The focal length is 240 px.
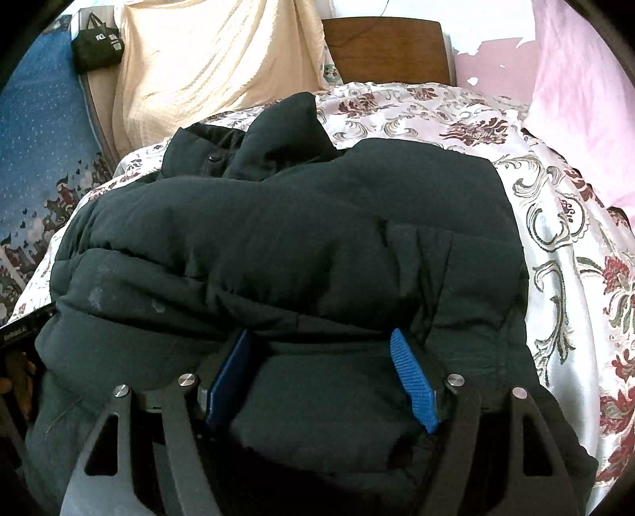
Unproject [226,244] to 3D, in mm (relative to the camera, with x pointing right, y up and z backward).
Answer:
(-42, 11, -106)

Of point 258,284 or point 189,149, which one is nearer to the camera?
point 258,284

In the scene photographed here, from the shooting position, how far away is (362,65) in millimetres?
1013

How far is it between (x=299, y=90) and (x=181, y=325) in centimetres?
132.2

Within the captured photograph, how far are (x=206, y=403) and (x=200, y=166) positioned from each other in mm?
255

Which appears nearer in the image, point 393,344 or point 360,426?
point 360,426

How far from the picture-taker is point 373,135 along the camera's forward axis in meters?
0.352

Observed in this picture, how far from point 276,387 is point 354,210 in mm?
86

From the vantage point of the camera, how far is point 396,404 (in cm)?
7.4

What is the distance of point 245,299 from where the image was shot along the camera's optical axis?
0.349 feet

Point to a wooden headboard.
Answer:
[385,48]

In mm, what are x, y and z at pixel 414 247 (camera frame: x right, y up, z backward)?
(45, 10, -108)

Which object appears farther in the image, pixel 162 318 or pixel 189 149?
pixel 189 149

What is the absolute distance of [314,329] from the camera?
0.104m

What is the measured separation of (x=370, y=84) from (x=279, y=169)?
3.684ft

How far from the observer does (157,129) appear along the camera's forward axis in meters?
0.807

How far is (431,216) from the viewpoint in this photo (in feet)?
0.393

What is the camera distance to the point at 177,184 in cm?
12.0
